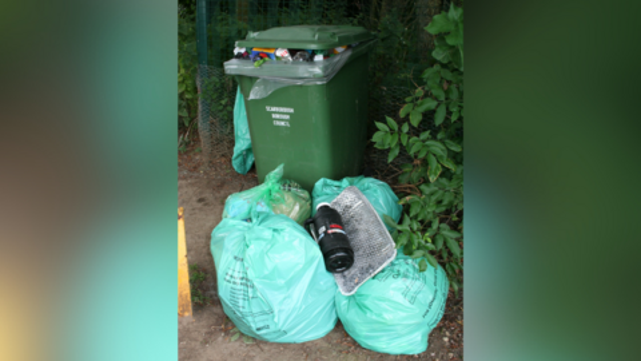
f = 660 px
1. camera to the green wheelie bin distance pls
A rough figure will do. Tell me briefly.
Roughly 3.8 m from the viewpoint.
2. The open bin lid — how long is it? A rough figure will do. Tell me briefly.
Maybe 0.8 m.
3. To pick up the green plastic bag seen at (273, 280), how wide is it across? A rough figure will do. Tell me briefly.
0.5 m or so.
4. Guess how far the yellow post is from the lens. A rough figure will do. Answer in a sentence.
It's 3.2 m away.
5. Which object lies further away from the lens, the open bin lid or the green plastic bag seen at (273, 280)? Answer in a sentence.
The open bin lid lies farther out.
